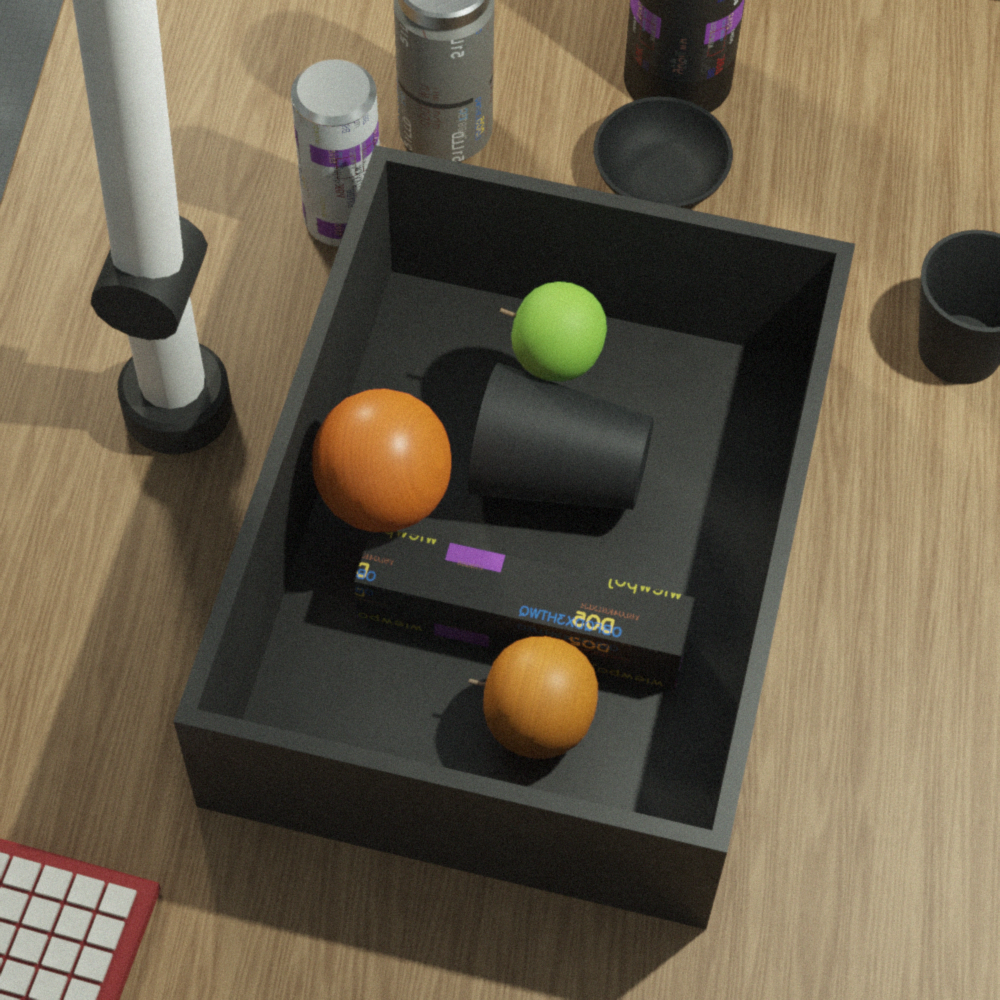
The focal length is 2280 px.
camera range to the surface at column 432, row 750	1.3 metres
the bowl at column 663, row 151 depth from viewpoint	1.6 metres
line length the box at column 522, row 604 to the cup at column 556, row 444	0.1 metres
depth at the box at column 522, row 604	1.3 metres
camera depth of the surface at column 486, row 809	1.2 metres
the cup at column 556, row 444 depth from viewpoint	1.4 metres
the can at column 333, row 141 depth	1.4 metres
